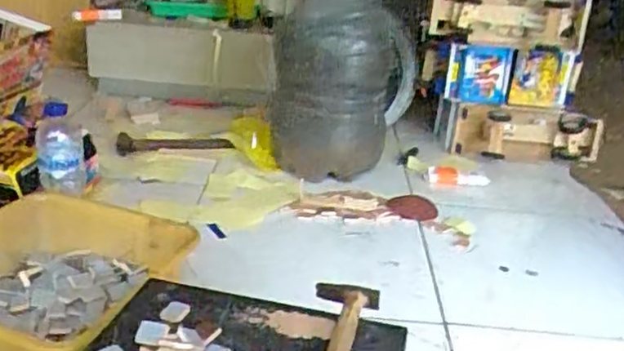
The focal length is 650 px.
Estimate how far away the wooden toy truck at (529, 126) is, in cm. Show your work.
Endpoints: (433, 125), (602, 140)
True span ≈ 39.1 cm
Span in pixels = √((602 - 433)² + (140 - 125)²) = 170 px
Depth = focal length × true span / span in pixels = 650 × 39.1 / 170 = 149.5 cm
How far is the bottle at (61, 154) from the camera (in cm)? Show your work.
Endpoints: (55, 100), (64, 193)
True span ≈ 13.1 cm
Span in pixels = √((64 - 55)² + (193 - 100)²) = 93 px
Depth = focal length × true span / span in pixels = 650 × 13.1 / 93 = 91.6 cm
